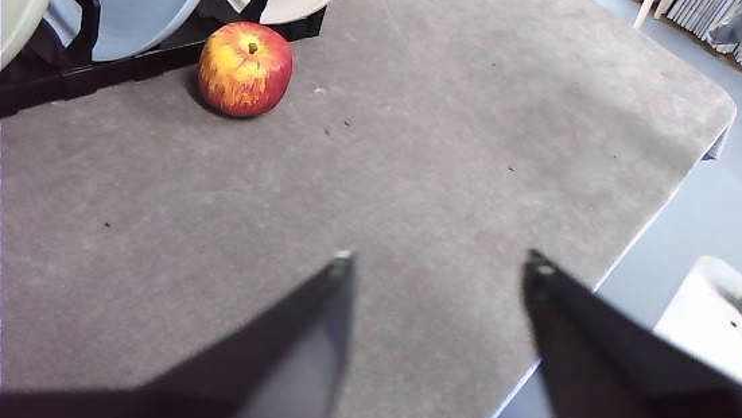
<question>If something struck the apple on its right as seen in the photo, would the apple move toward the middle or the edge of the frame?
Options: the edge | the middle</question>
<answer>the edge</answer>
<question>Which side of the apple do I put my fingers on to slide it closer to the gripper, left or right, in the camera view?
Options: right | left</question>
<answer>left</answer>
